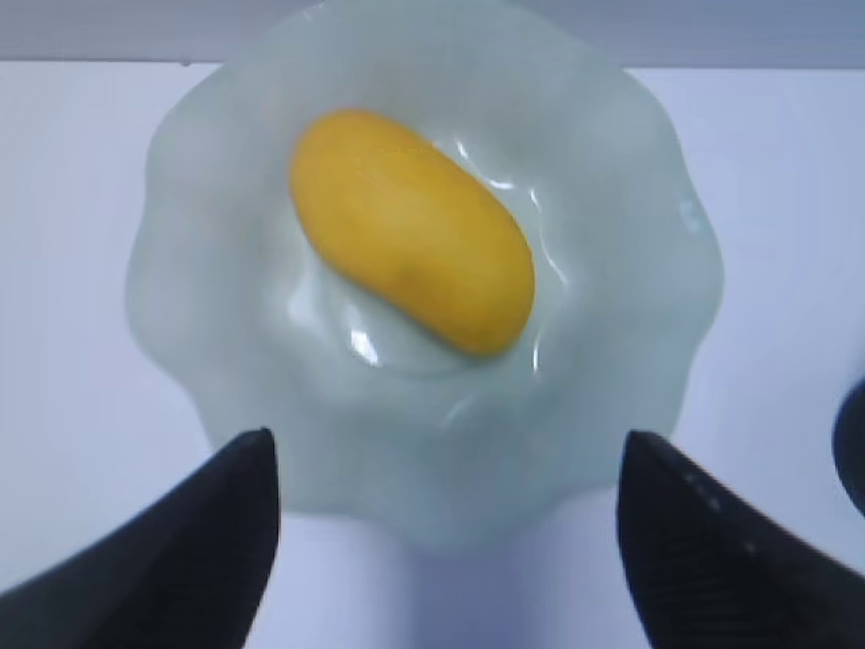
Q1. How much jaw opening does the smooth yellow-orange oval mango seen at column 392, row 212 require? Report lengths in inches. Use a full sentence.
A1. The smooth yellow-orange oval mango seen at column 392, row 212 has a width of 2.3 inches.

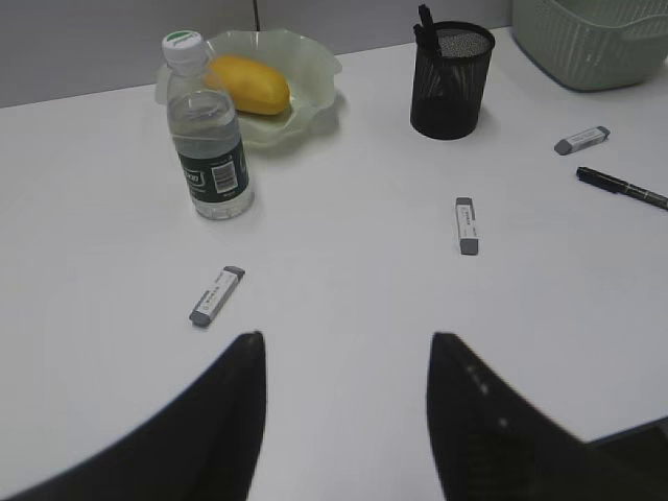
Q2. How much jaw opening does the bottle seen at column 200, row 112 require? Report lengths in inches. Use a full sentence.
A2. The bottle seen at column 200, row 112 has a width of 2.2 inches.

